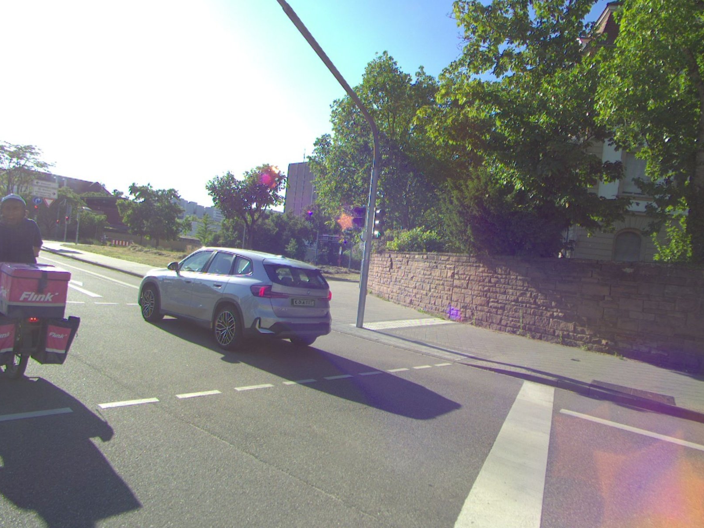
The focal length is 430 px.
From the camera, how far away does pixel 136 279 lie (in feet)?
63.0

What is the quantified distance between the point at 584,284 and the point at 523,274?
1875mm

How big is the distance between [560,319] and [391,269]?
9.34 metres

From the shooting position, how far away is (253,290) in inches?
270

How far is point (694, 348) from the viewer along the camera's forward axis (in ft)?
30.8

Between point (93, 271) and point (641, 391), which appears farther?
point (93, 271)

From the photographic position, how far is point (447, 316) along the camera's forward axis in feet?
51.2

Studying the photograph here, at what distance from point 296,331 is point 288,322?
7.9 inches

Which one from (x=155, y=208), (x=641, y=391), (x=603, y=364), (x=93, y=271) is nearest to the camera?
(x=641, y=391)

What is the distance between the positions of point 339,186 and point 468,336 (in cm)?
2530

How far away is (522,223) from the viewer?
11.8 meters

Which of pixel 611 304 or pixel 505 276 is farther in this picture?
pixel 505 276

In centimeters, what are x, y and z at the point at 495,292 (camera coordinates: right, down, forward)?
(464, 90, 1376)

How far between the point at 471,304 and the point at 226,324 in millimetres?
9707

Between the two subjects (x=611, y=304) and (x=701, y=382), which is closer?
(x=701, y=382)

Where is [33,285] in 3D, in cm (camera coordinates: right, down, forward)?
(-283, 19, 406)

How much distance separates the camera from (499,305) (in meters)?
13.6

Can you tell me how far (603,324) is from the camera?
10.9 m

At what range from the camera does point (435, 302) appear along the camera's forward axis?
16357 millimetres

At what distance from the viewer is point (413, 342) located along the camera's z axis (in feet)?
33.6

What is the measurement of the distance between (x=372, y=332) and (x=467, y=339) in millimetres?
2609

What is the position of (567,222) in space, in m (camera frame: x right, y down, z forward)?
(6.76, -1.25, 13.25)

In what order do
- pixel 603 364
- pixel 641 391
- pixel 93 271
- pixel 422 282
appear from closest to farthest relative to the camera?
1. pixel 641 391
2. pixel 603 364
3. pixel 422 282
4. pixel 93 271
